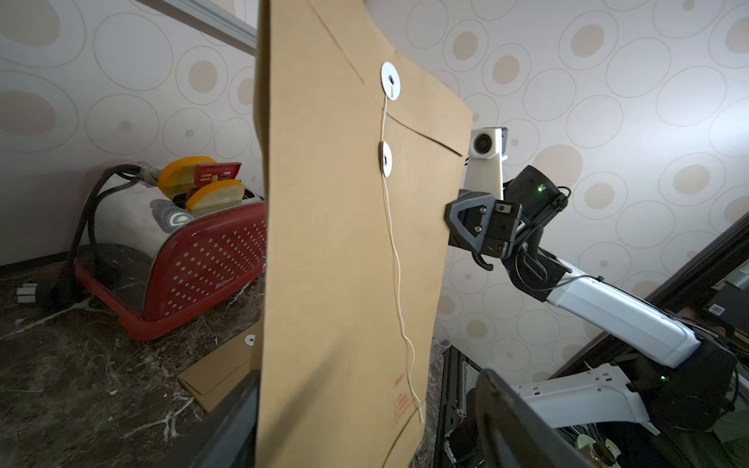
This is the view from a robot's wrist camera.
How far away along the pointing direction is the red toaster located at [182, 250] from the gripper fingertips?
25.2 centimeters

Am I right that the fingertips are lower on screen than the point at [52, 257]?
yes

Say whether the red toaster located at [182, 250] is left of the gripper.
yes

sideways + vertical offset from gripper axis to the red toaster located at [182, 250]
left by 26.2 centimeters; down by 9.5 centimeters

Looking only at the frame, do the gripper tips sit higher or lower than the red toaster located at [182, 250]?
lower

